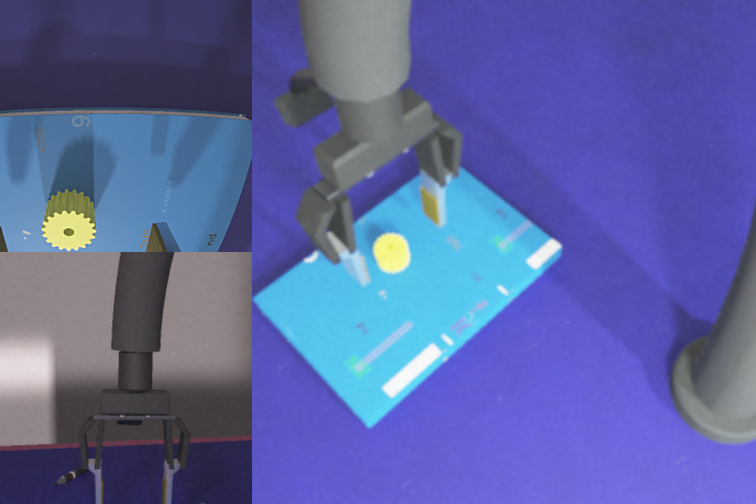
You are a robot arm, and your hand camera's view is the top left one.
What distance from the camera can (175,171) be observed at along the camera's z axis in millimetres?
137

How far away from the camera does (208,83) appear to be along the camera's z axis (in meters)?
0.143

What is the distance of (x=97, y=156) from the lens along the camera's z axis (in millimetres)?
126

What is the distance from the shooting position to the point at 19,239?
13.3 cm

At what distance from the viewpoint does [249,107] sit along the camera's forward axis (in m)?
0.153

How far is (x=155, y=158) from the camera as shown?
0.433 ft

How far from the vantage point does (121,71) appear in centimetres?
13.2

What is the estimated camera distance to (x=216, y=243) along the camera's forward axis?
0.165 metres

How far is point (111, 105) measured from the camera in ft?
0.446
